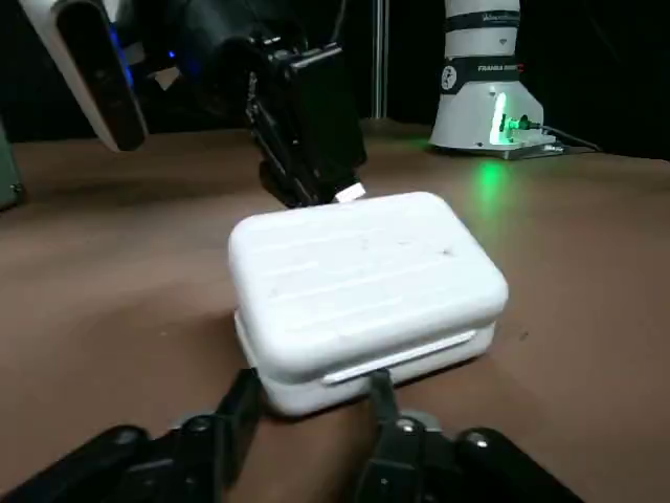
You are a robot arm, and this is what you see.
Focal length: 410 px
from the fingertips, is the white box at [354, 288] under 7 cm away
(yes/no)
yes
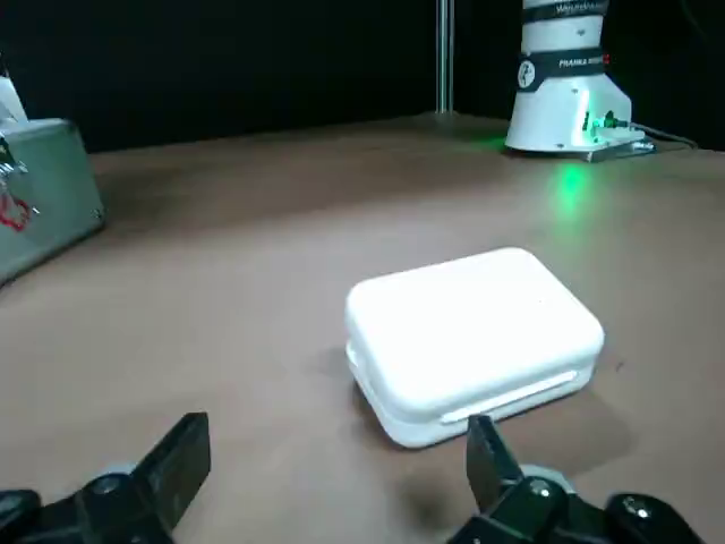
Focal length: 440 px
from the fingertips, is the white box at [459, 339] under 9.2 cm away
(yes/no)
yes
